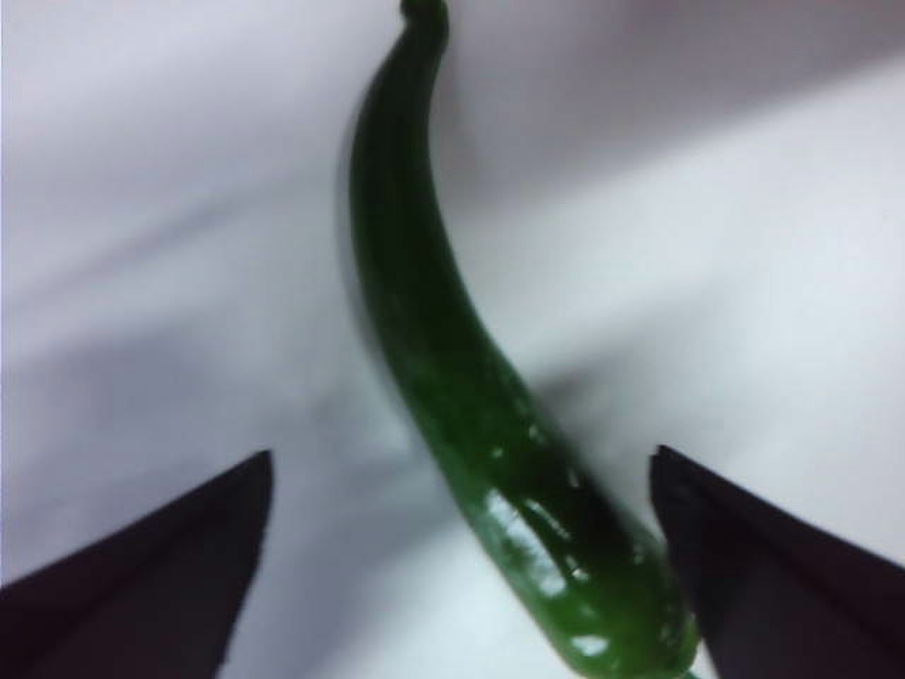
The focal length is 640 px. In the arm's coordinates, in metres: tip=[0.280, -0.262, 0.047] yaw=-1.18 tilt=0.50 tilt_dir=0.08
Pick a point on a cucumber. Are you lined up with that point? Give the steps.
Cucumber: pixel (482, 425)
Where the gripper would land: (462, 470)
Gap right in the picture ≈ 0.003 m
Gap up in the picture ≈ 0.010 m
Picture right, in the arm's axes = (cos(yaw), sin(yaw)) = (cos(-1.18), sin(-1.18)) = (0.381, -0.925)
Picture up, in the arm's axes = (-sin(yaw), cos(yaw)) = (0.925, 0.381)
Move = gap right · picture right + gap up · picture up = 0.003 · (0.381, -0.925) + 0.010 · (0.925, 0.381) = (0.010, 0.001) m
Target = tip + move = (0.280, -0.262) + (0.010, 0.001) = (0.290, -0.261) m
Distance to move = √(0.010² + 0.001²) = 0.010 m
Lined up (within 0.02 m)? 0.010 < 0.02, so yes
